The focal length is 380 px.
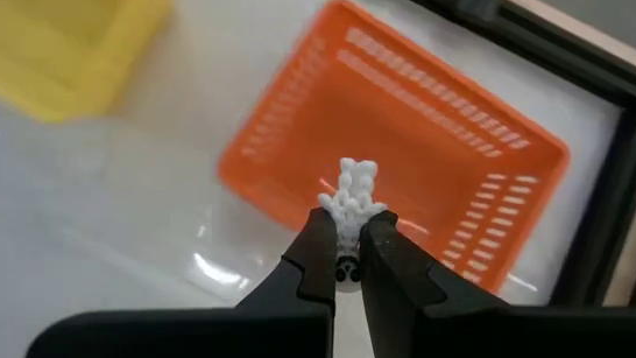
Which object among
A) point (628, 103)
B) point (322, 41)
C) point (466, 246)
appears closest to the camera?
point (322, 41)

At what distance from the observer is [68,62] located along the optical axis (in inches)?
9.12

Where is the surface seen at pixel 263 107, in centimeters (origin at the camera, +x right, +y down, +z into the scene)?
(-2.7, -3.6, 19.1)

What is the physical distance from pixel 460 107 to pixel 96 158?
0.222m

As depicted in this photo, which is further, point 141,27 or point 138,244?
point 138,244

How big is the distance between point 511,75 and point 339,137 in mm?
127

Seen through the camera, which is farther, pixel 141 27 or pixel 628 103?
pixel 628 103

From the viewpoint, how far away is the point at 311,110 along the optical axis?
24.4 centimetres

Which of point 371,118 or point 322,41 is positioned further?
point 371,118

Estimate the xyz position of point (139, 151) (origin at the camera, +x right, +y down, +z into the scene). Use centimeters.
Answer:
(-11.1, -1.8, 23.7)

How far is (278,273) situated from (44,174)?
229 mm

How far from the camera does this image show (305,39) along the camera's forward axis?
190mm

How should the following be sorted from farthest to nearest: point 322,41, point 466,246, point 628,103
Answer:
point 628,103 → point 466,246 → point 322,41

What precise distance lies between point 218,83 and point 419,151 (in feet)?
0.450

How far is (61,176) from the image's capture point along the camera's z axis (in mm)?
233

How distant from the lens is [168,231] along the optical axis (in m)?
0.236

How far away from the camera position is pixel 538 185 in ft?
0.665

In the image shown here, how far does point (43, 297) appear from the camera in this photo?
229mm

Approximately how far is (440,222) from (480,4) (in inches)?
5.45

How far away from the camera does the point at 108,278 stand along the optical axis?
0.762 ft

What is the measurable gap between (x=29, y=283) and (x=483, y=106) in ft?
0.927

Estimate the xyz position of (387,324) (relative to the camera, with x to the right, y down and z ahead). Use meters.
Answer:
(0.014, 0.030, 0.078)

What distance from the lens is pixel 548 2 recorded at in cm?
25.9
